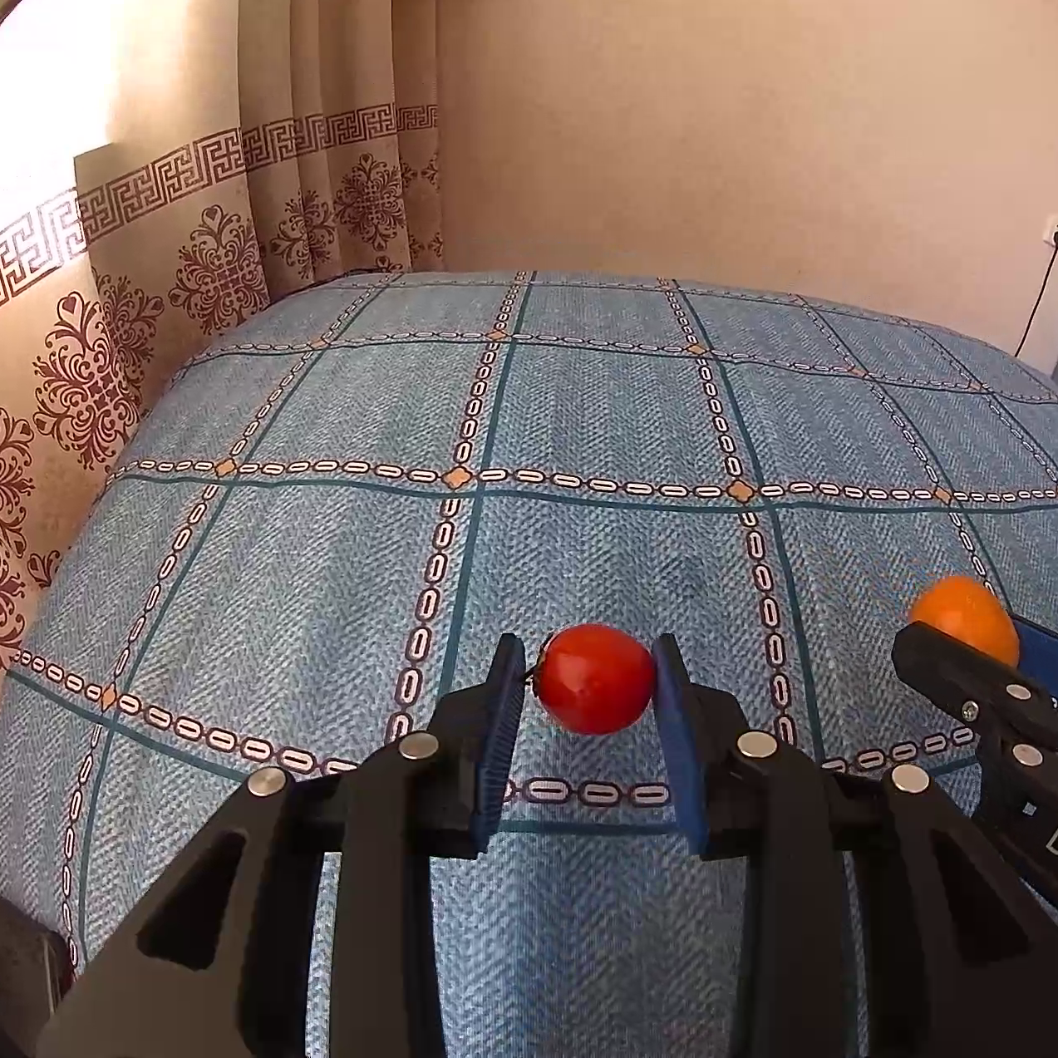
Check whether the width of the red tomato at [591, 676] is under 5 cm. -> Yes.
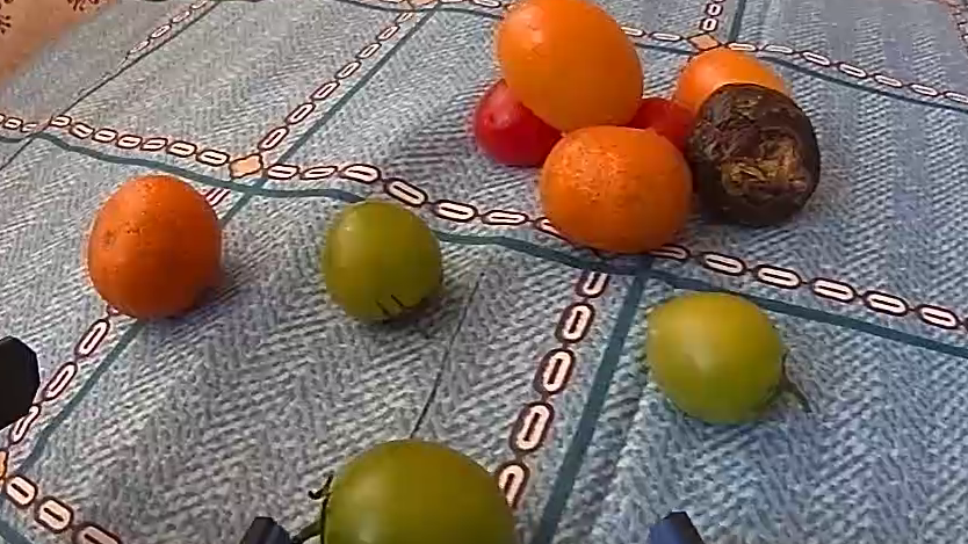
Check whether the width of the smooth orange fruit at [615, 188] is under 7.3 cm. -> Yes.
